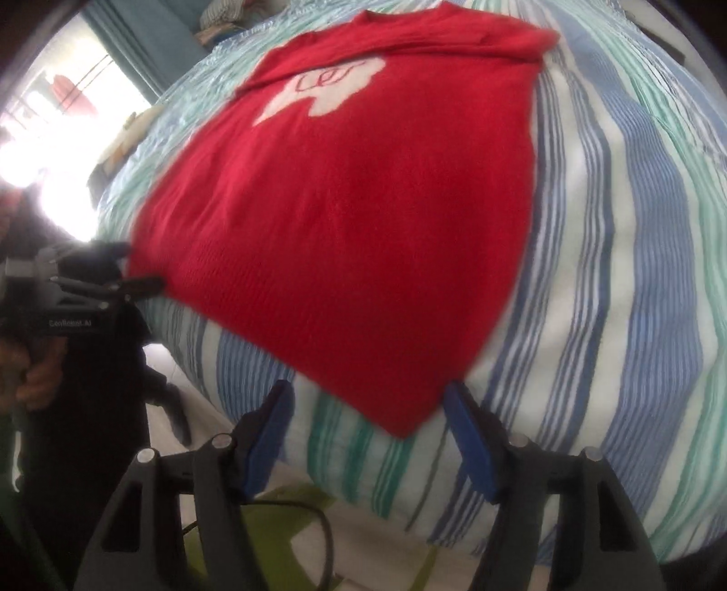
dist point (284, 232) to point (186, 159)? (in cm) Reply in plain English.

Measured point to point, point (284, 232) and point (186, 159) are 19.7 cm apart.

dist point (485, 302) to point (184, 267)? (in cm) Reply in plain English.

Measured point to point, point (485, 302) and point (184, 267) are 17.4 cm apart.

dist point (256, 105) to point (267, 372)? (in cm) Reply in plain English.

Measured point to point, point (256, 105) and point (267, 372) are 25.8 cm apart.

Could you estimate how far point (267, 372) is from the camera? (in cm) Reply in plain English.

The estimated depth of point (267, 372) from the camera is 12.7 cm.

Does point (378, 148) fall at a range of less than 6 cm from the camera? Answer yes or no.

No

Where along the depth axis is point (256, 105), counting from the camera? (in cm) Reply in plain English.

The z-distance from the camera to point (256, 105) is 20.9 cm.

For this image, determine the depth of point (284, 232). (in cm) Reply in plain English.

From where the picture was taken, point (284, 232) is about 13.6 cm away.

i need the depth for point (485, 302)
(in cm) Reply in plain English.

From where the picture was taken, point (485, 302) is about 10.7 cm away.

